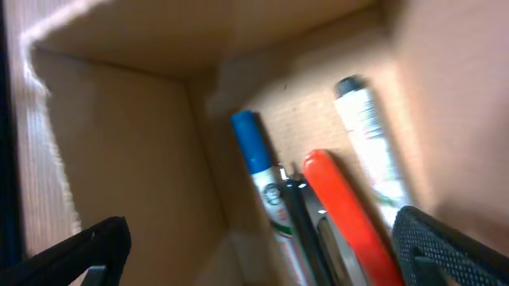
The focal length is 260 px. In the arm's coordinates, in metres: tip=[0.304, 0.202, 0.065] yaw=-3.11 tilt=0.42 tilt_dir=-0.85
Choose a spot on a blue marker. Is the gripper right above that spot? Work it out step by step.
Blue marker: pixel (254, 155)
Where the gripper would land: (282, 186)
Offset right in the picture ~ -0.018 m
Offset up in the picture ~ 0.020 m
Picture right, in the arm's axes = (cos(yaw), sin(yaw)) = (cos(-3.11), sin(-3.11)) = (-1.000, -0.032)
Picture up, in the arm's axes = (-sin(yaw), cos(yaw)) = (0.032, -1.000)
Move = offset right * picture right + offset up * picture up = -0.018 * (-1.000, -0.032) + 0.020 * (0.032, -1.000) = (0.019, -0.019) m
New position = tip + move = (0.304, 0.202) + (0.019, -0.019) = (0.323, 0.183) m
Distance to move = sqrt(0.019**2 + (-0.019)**2) = 0.027 m
Lined up (within 0.02 m)? 0.027 >= 0.02, so no
